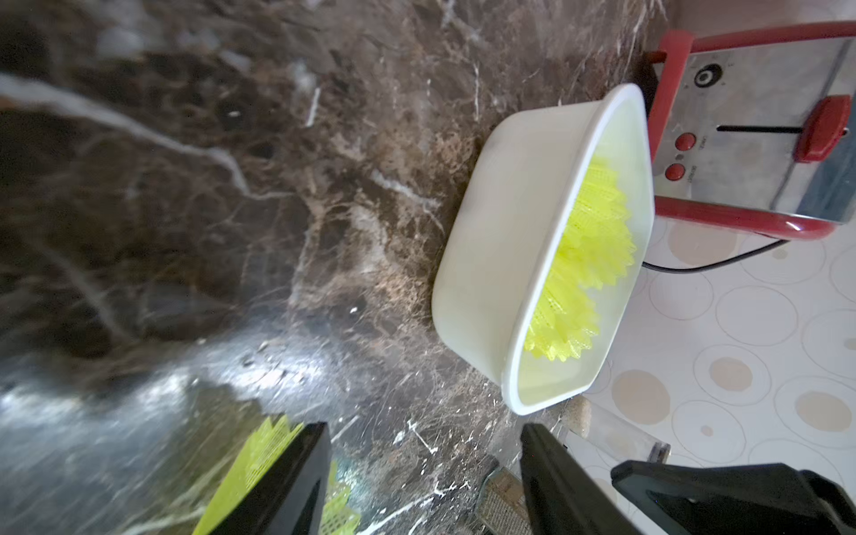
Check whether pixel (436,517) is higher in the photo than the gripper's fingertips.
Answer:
no
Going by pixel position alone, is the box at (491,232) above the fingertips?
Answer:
yes
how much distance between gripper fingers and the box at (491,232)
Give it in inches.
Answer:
3.5
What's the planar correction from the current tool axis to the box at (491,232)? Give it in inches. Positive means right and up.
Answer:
1.3, 1.4
